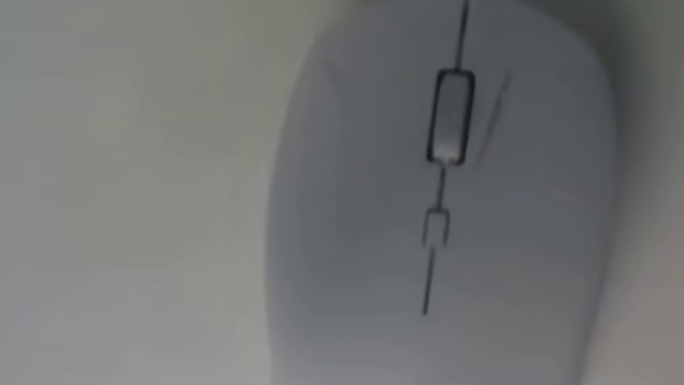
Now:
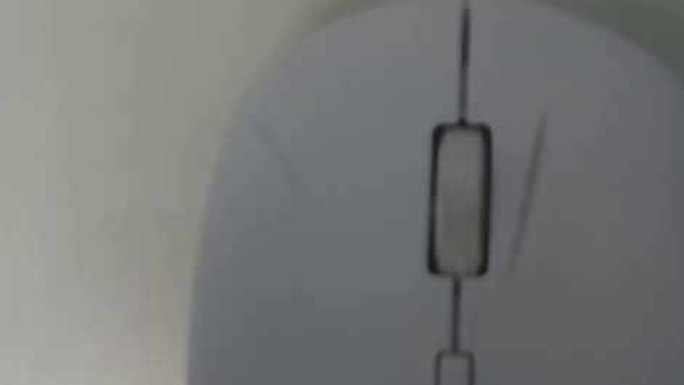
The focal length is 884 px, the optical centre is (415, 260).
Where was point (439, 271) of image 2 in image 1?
[433, 159]
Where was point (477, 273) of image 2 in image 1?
[457, 162]
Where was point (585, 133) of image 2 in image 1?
[527, 74]
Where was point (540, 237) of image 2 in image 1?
[496, 140]
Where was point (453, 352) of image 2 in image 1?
[437, 210]
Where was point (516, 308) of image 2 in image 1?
[479, 184]
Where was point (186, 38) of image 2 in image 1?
[264, 10]
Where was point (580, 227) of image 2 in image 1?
[522, 134]
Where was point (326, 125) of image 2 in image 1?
[360, 66]
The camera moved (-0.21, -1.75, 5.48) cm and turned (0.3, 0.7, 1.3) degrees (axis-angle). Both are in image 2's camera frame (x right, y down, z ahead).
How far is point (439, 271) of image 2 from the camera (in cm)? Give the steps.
Same point in image 1: (433, 159)
Lens distortion: small
Without the rotation = (433, 159) rotated by (-0.3, -0.7, -1.3) degrees = (420, 163)
Disparity in y = 163 - 271 = -108 px
Pixels from centre = 163 - 260 = -97 px
Depth = (focal length × move down - pixels from centre × move ahead) / disparity = (884 × (-1.75) - (-97) × 5.48) / (-108) = (-1547 - (-531.56)) / (-108) = -1015.44 / (-108) = 9.4 cm
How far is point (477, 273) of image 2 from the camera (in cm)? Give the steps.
Same point in image 1: (457, 162)
Lens distortion: small
Without the rotation = (457, 162) rotated by (-0.3, -0.7, -1.3) degrees = (444, 166)
Disparity in y = 166 - 273 = -107 px
Pixels from centre = 166 - 260 = -94 px
Depth = (focal length × move down - pixels from centre × move ahead) / disparity = (884 × (-1.75) - (-94) × 5.48) / (-107) = (-1547 - (-515.12)) / (-107) = -1031.88 / (-107) = 9.6 cm
